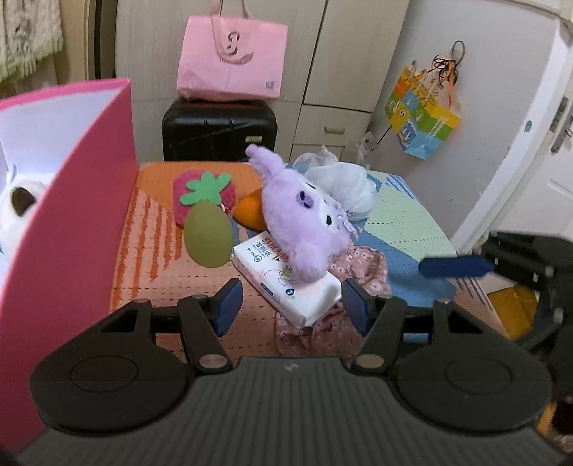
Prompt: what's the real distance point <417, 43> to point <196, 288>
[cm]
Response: 110.8 cm

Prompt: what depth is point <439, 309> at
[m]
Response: 0.083 m

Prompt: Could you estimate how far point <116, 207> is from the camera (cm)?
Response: 19.1 cm

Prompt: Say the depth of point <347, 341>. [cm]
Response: 14.6 cm

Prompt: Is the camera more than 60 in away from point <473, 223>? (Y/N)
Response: N

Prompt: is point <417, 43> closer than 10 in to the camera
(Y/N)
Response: N

